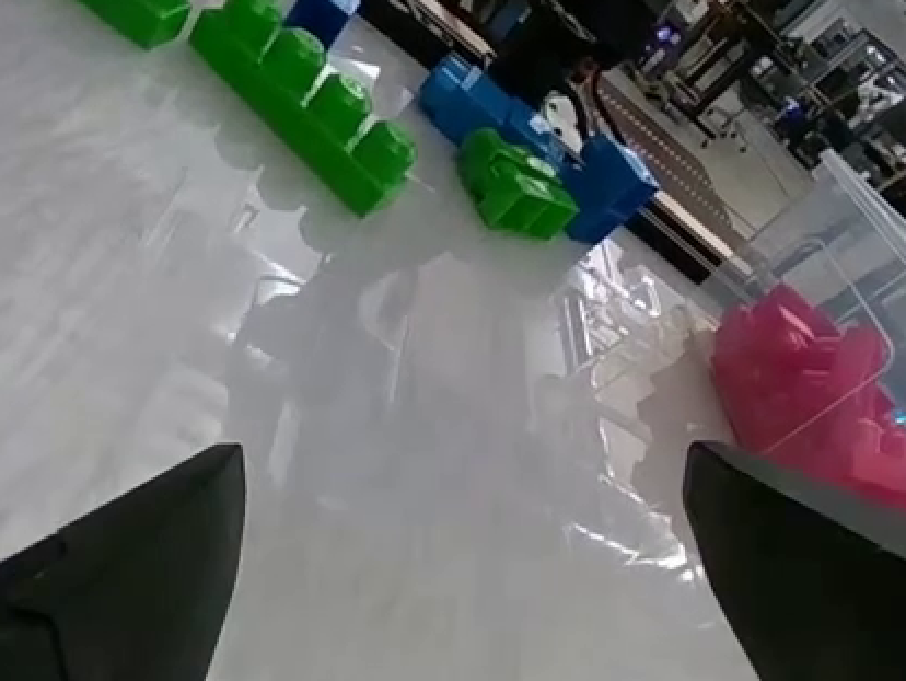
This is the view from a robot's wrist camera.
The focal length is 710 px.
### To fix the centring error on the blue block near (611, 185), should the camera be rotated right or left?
right

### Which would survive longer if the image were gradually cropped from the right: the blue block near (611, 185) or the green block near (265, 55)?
the green block

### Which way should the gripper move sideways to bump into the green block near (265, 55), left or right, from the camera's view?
left

